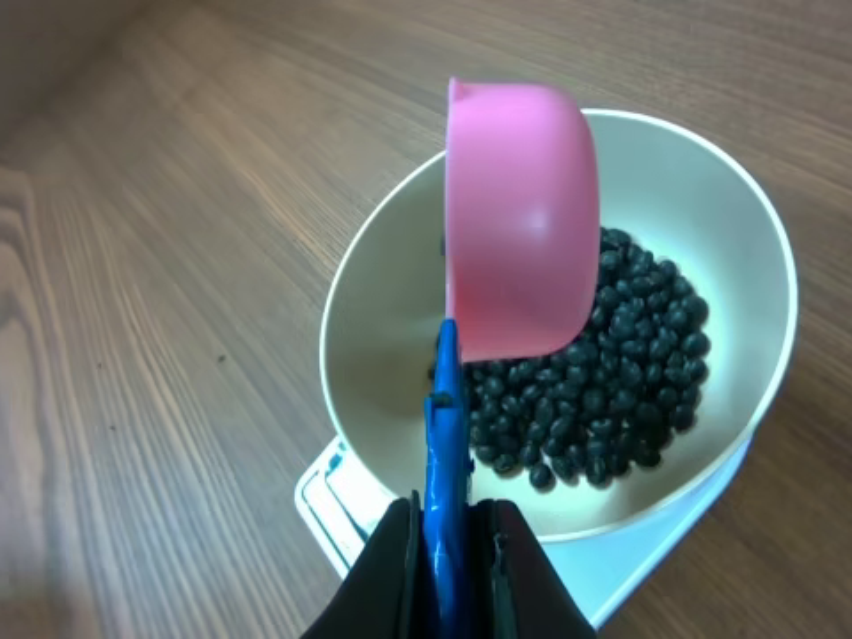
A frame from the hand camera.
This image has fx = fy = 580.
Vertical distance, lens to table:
0.274 m
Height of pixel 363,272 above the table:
0.094 m
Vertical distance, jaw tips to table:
0.181 m
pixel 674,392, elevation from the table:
0.050 m
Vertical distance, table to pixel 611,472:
0.045 m
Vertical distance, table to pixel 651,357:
0.050 m
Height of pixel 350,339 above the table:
0.090 m
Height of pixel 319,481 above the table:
0.017 m
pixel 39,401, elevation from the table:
0.000 m
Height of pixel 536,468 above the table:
0.047 m
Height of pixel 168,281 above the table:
0.000 m
